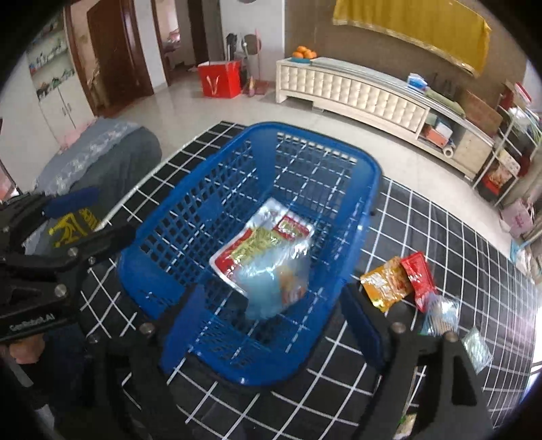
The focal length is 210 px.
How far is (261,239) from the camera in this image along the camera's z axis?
0.28m

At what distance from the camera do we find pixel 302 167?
28.1cm

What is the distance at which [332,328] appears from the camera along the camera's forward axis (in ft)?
0.76

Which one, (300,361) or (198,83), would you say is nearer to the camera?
(300,361)

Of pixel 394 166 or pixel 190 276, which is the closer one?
pixel 190 276

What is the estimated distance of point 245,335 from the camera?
0.745 feet

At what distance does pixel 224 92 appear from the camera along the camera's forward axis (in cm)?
153.7

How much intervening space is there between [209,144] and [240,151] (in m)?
0.24

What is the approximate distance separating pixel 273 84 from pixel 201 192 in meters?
2.01

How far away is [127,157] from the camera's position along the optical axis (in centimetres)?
52.7

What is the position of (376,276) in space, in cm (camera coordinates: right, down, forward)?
(14.5, 6.4, 25.7)

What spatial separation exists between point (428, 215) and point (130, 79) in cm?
338.6

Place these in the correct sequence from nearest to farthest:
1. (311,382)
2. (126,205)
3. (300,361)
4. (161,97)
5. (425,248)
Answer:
(300,361) < (311,382) < (425,248) < (126,205) < (161,97)

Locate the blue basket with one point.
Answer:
(366, 189)

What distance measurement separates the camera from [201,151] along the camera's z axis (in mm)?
426

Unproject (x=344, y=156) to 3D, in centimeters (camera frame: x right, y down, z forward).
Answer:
(9.0, -9.0, 23.4)

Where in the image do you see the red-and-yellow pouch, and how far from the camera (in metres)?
[257, 243], 0.277 metres

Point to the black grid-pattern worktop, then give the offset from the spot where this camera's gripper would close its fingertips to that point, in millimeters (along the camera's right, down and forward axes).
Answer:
[423, 237], offset (270, -23, 168)

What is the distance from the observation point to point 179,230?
0.21 metres

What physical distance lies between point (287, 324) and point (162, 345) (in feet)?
0.64
